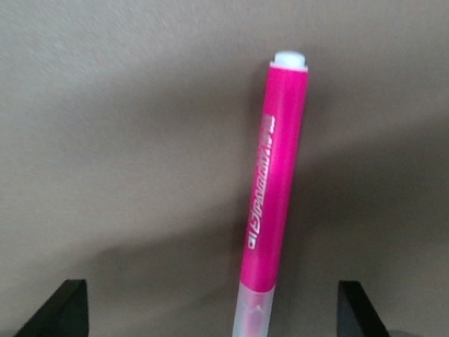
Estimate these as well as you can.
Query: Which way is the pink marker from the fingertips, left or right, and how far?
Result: Right: 2.2 cm.
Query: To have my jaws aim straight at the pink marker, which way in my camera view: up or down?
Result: Up.
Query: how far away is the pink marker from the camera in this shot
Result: 16.1 cm.
